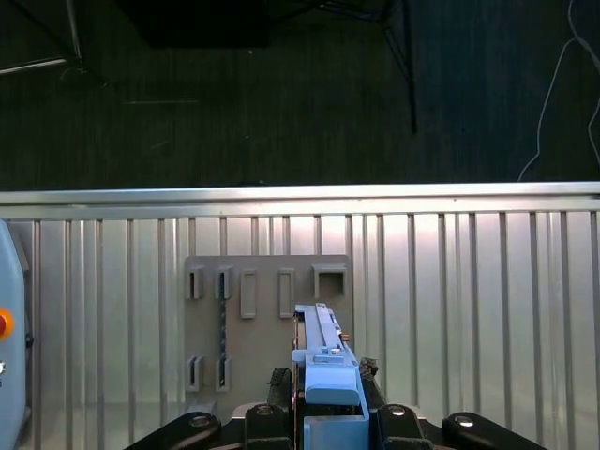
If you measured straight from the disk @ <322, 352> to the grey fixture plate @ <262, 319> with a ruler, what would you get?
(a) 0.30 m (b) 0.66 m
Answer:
a
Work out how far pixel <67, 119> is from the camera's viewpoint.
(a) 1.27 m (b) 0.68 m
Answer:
a
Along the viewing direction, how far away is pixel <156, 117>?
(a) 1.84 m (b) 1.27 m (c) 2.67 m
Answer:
b
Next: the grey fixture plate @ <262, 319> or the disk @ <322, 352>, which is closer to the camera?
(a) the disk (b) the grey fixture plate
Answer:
a
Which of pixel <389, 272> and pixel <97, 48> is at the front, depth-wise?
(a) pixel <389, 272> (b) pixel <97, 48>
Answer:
a
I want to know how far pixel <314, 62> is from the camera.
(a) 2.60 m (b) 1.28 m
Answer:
b
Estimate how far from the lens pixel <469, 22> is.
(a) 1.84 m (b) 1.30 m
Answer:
b
